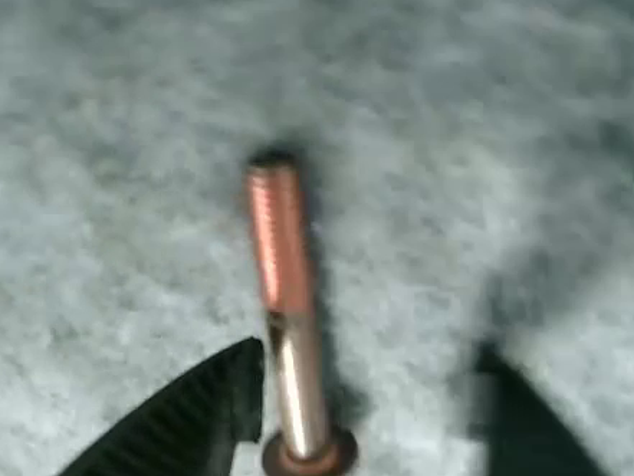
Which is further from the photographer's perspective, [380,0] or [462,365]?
[462,365]

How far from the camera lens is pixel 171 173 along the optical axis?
0.378ft

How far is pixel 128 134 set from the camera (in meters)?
0.11

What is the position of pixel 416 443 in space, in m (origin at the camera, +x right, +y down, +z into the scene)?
(0.022, 0.045, 0.143)

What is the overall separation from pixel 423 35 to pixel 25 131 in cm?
7.1

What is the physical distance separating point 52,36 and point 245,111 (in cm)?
3.3

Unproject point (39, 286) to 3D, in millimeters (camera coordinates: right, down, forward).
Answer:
(-58, 10, 136)

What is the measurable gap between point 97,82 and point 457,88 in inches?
2.30

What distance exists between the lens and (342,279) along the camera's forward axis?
12.2cm

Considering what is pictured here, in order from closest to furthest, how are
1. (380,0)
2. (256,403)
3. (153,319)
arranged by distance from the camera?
(380,0) → (256,403) → (153,319)

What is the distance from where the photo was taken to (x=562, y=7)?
89mm

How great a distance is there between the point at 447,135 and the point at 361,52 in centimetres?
1.9

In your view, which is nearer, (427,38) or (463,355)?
(427,38)

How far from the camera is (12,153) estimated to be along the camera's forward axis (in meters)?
0.12

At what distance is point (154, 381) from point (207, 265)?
1.46 inches

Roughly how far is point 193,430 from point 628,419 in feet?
0.28

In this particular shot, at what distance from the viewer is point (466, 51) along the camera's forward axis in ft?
0.31

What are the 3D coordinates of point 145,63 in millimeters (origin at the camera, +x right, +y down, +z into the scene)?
(-27, -28, 104)

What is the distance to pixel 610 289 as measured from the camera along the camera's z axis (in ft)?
0.37

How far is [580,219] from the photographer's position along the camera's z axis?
0.11 meters

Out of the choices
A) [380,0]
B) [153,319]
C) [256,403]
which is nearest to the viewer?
[380,0]

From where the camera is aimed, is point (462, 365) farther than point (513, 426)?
Yes

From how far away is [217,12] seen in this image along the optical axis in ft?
0.32
